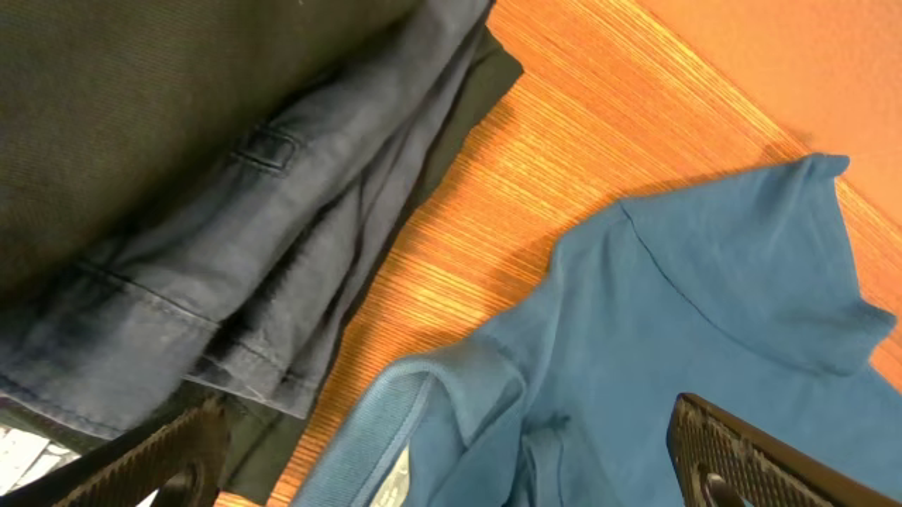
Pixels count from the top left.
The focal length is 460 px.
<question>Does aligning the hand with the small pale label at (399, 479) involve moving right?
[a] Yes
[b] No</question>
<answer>b</answer>
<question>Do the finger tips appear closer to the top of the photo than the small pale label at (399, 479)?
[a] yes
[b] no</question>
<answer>a</answer>
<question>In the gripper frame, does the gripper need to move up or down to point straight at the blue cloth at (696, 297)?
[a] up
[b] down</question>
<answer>b</answer>
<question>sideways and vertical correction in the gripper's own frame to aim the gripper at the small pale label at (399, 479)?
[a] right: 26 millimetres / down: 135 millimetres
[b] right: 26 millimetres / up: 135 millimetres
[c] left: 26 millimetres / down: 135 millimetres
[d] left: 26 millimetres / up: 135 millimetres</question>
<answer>c</answer>
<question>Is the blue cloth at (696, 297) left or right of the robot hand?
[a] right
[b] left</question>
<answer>a</answer>
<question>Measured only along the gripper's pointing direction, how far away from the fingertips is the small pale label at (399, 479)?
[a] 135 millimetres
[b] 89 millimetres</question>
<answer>b</answer>
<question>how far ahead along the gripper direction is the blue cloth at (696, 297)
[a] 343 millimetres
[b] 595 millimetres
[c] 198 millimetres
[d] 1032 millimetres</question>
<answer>c</answer>
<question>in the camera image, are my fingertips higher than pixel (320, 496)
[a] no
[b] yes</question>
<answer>b</answer>
